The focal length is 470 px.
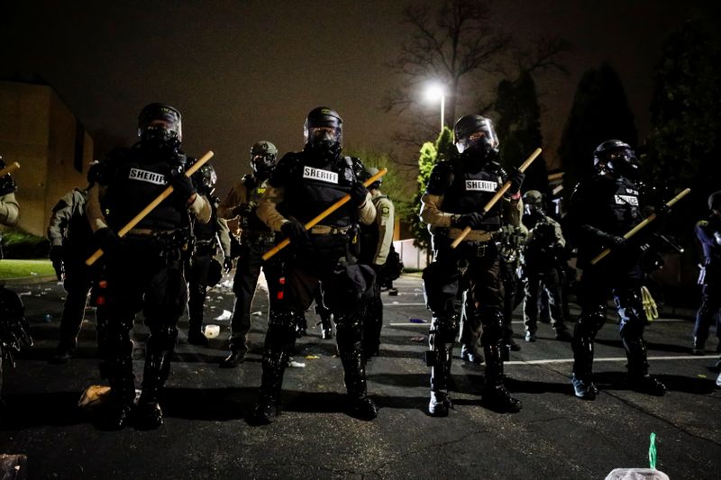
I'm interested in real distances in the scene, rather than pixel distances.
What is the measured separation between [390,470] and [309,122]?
2.64 meters

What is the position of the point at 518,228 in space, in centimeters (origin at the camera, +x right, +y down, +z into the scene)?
(244, -18, 725)

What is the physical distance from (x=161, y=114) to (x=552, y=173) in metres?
23.1

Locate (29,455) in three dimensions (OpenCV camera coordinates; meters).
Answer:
(-1.96, 1.28, 2.78)

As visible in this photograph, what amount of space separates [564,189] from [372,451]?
64.4ft

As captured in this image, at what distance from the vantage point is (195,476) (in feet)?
8.54

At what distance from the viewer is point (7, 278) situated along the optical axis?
13.3 m

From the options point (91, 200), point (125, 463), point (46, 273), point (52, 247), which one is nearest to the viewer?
point (125, 463)

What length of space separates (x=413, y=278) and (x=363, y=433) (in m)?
19.9

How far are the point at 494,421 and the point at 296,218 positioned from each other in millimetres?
2212

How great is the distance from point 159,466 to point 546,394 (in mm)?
3267

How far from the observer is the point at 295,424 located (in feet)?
11.1

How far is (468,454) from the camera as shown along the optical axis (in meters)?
2.96

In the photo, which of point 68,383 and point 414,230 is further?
point 414,230

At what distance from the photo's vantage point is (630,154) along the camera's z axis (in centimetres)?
457

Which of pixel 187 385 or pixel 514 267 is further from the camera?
pixel 514 267

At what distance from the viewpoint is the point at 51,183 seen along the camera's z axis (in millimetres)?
38094

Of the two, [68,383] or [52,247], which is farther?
[52,247]

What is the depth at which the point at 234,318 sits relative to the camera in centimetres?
526

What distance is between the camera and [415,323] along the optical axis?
8.64 m

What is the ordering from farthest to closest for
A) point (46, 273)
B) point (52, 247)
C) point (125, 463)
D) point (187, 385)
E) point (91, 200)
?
point (46, 273) > point (52, 247) > point (187, 385) > point (91, 200) > point (125, 463)

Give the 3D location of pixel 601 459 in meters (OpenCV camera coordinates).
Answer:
(1.50, 1.37, 2.92)

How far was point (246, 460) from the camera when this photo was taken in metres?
2.80
